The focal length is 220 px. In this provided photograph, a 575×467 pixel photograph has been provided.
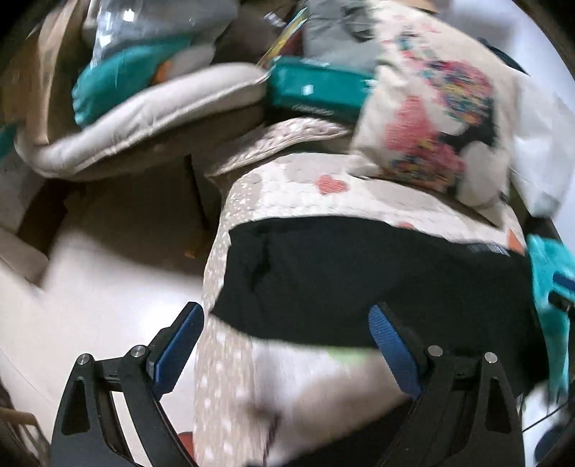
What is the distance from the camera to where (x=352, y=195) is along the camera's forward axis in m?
0.277

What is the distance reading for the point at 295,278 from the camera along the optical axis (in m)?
0.208

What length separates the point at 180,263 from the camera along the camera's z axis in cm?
57.2

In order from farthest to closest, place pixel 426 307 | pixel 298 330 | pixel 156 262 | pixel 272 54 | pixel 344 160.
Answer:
1. pixel 156 262
2. pixel 272 54
3. pixel 344 160
4. pixel 426 307
5. pixel 298 330

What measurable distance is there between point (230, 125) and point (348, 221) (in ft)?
0.707

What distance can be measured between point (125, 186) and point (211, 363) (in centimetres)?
82.4

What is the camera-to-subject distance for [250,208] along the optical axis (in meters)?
0.266

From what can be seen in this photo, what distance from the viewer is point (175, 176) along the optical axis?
739mm

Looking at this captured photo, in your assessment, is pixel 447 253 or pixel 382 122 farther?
pixel 382 122

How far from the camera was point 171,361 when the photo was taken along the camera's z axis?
0.069 meters

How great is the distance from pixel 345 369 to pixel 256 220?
0.177 meters

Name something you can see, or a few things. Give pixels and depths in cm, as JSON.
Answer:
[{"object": "quilted cream bedspread", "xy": [306, 194], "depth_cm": 27.1}]

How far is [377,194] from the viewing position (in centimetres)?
28.6

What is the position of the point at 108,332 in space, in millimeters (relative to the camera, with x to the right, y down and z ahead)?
(-494, 251, 424)

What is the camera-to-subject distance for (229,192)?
0.315 metres

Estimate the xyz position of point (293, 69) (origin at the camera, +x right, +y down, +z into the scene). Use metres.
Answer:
(0.011, -0.297, 0.295)

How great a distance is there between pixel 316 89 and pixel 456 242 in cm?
32.7

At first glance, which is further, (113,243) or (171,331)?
(113,243)
